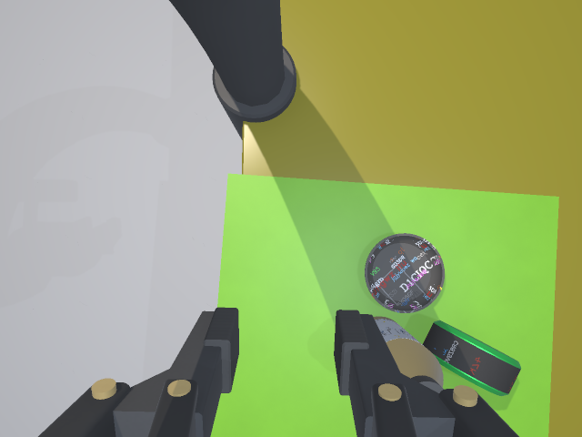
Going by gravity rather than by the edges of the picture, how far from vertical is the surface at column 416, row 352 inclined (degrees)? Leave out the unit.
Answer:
24
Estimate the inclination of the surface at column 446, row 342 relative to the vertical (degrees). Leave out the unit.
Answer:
33
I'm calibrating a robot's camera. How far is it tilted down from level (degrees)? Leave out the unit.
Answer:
87
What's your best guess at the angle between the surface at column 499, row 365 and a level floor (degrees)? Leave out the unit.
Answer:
10
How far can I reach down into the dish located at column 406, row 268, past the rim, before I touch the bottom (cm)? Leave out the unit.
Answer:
1.4
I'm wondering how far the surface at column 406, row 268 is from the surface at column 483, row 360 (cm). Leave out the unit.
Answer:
12.0
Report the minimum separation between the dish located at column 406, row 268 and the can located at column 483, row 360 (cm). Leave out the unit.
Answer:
1.6
